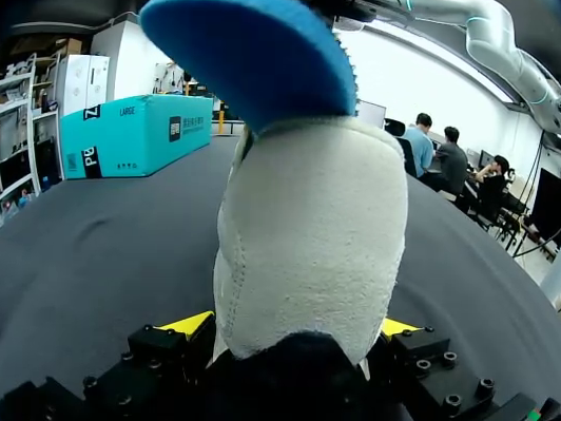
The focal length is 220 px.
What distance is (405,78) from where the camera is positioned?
2.598m

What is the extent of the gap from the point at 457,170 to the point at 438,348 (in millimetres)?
2973

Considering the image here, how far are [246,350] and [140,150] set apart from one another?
15.82 inches

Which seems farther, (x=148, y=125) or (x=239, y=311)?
(x=148, y=125)

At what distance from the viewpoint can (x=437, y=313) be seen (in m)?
0.136

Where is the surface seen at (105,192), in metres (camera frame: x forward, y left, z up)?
(0.290, 0.293, 0.038)

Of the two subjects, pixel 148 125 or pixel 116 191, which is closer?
pixel 116 191

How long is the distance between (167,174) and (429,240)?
447 millimetres

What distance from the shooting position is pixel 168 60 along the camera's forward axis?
258.6 centimetres

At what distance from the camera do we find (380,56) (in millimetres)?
2504

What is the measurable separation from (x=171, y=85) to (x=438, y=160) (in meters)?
3.908

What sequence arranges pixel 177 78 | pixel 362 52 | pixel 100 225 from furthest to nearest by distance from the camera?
pixel 177 78
pixel 362 52
pixel 100 225

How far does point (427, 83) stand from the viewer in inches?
101.13

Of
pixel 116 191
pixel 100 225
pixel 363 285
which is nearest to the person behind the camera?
pixel 363 285

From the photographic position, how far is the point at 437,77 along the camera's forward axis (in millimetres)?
2487

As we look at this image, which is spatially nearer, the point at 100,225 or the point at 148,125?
the point at 100,225

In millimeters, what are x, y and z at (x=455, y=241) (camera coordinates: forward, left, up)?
(259, -263, -39)

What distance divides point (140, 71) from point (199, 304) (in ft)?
13.312

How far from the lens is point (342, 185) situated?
0.188 feet

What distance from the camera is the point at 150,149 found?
1.169 feet

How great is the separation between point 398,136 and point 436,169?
976 millimetres

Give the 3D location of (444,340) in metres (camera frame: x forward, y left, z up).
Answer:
(0.055, -0.061, -0.046)

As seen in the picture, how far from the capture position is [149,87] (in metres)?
2.728
